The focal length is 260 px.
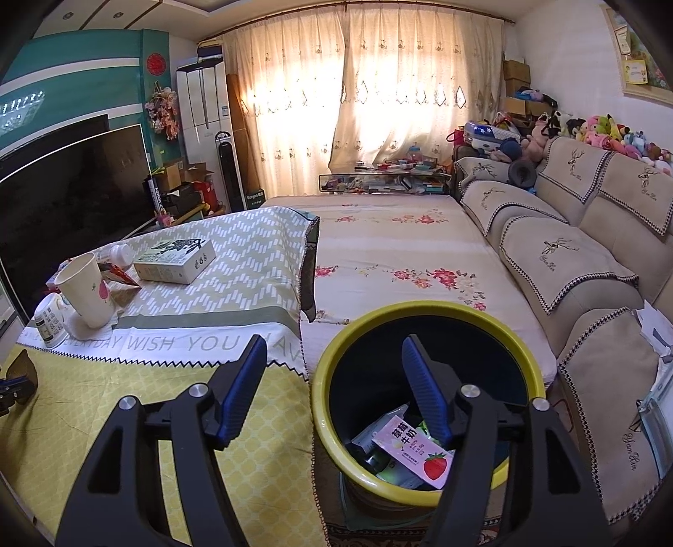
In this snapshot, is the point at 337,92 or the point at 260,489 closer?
the point at 260,489

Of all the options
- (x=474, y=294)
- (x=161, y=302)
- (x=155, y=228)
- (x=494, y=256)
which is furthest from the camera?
(x=155, y=228)

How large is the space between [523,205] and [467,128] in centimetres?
107.4

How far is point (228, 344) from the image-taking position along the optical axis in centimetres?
21.1

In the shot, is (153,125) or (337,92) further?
(337,92)

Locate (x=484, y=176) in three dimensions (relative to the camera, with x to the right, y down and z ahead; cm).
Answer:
(110.3, -72.3, 156.9)

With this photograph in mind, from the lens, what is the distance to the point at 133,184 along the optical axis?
4.783 feet

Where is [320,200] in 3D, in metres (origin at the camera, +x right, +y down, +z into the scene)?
(-0.125, -0.686, 2.288)

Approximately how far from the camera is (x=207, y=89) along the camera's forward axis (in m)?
1.797

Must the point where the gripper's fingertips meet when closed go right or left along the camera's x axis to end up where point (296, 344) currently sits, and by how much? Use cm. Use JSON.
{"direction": "left", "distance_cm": 3.5}

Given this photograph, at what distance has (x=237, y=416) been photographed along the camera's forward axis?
0.073 m

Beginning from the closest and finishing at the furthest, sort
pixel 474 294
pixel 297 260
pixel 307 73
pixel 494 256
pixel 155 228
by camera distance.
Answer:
pixel 297 260
pixel 474 294
pixel 494 256
pixel 155 228
pixel 307 73

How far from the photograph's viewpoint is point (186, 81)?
1650 mm

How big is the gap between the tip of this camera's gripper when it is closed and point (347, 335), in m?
0.140

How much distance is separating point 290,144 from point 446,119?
1665 millimetres

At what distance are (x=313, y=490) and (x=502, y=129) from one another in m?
2.468

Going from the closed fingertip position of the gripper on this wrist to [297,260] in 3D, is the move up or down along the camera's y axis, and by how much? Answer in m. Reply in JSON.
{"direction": "up", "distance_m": 0.058}

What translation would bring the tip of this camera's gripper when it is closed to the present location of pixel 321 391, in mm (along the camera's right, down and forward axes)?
(-12, 65, 83)

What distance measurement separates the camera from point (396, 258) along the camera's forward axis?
1297 millimetres

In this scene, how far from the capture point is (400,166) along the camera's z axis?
7.334 feet

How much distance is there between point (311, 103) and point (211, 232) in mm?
2481

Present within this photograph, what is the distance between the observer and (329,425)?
0.184 meters

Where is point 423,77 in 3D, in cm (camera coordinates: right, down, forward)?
(88.3, -194.6, 188.0)

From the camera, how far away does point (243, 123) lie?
2318mm

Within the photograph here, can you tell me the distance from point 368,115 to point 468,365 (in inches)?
102.91

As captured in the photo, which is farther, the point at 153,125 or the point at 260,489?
the point at 153,125

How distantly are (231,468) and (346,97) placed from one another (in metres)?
2.793
